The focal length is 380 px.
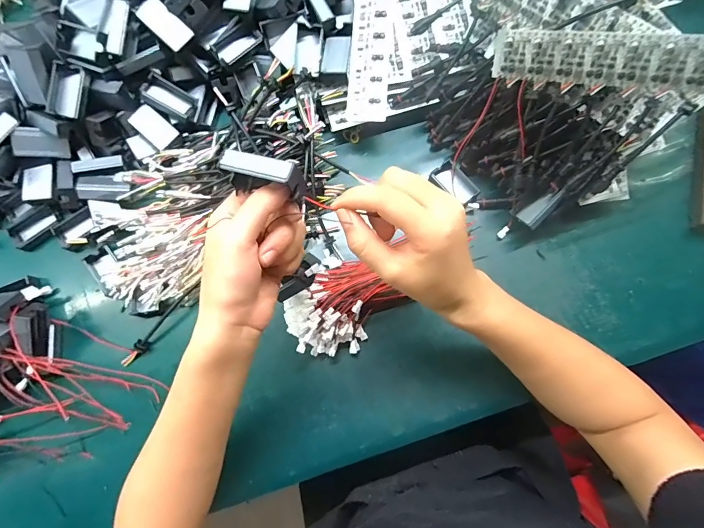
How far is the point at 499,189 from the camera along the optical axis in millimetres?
418

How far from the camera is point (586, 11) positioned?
0.319 m

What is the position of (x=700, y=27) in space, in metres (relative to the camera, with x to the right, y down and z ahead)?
(0.431, -0.292, 0.476)

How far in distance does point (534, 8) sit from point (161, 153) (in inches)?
15.64

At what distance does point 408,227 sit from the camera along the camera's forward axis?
0.798ft

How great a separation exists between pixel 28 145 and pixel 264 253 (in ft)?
1.112

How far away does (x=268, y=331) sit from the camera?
39.6 cm

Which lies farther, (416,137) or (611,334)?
(416,137)

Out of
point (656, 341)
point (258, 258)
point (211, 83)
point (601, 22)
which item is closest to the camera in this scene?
point (258, 258)

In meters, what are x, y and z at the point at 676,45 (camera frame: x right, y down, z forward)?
(0.248, -0.167, 0.295)

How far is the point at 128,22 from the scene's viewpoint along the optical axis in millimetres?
400

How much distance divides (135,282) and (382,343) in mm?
263

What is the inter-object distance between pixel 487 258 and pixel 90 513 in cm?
46.6

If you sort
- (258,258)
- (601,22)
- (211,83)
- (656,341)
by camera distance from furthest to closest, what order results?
(211,83) > (656,341) > (601,22) > (258,258)

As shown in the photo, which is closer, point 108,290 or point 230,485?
point 230,485

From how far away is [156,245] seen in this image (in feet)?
1.311

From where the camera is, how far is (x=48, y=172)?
0.426 m

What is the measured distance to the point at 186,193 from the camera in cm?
40.7

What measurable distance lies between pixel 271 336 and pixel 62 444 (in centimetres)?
22.8

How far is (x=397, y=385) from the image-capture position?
391mm

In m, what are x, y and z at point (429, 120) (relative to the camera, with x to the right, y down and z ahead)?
(0.089, -0.165, 0.441)

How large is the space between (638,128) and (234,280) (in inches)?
14.57

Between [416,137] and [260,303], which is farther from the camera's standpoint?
[416,137]
